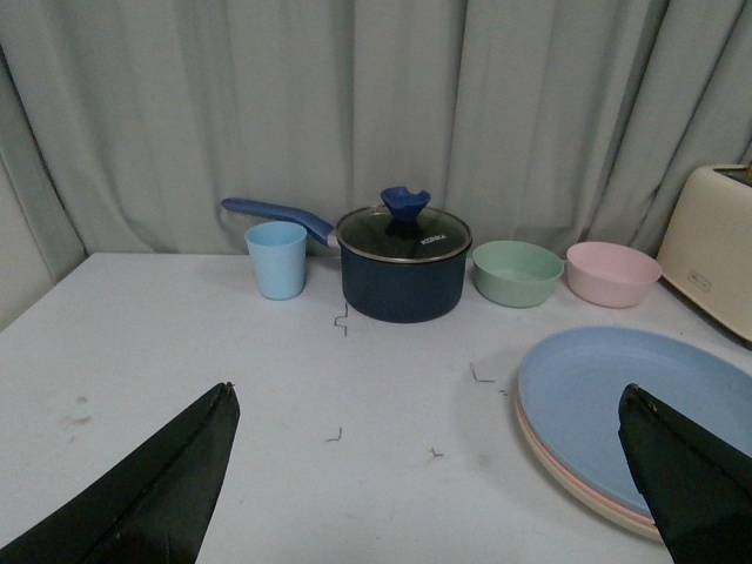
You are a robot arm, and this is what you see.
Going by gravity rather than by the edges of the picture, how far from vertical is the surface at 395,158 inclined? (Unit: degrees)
7
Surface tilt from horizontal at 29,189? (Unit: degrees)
89
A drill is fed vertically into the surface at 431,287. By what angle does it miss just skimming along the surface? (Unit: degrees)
6
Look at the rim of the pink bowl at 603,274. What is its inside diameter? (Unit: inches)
4.2
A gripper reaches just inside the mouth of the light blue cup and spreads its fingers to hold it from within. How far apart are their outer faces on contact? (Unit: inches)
2.5
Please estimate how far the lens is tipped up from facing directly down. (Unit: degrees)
60
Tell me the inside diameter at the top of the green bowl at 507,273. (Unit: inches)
4.2
